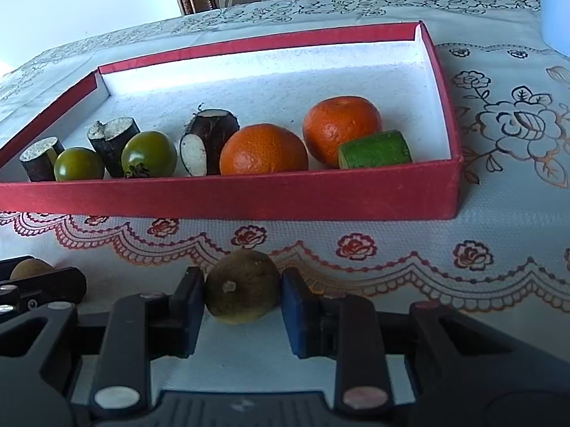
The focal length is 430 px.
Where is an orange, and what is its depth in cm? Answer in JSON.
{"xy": [258, 148], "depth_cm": 19.7}
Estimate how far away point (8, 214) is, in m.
0.287
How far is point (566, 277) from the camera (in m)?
0.130
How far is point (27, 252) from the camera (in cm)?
24.1
